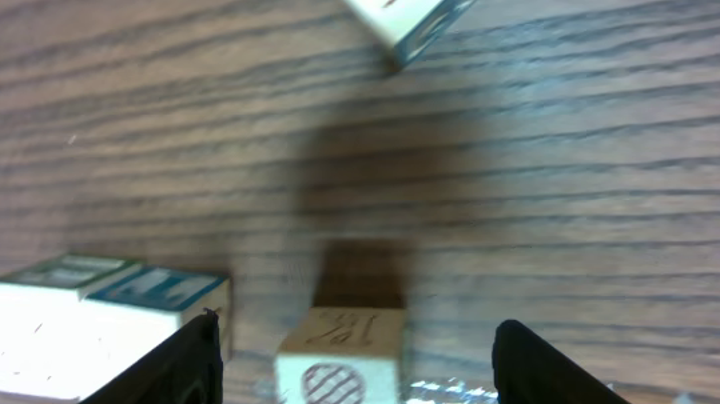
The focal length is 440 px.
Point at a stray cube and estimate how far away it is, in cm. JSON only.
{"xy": [32, 330], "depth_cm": 11.6}
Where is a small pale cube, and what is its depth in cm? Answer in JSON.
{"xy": [139, 310], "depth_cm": 11.1}
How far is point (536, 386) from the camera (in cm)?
7.4
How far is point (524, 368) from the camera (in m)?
0.079
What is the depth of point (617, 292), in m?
0.119
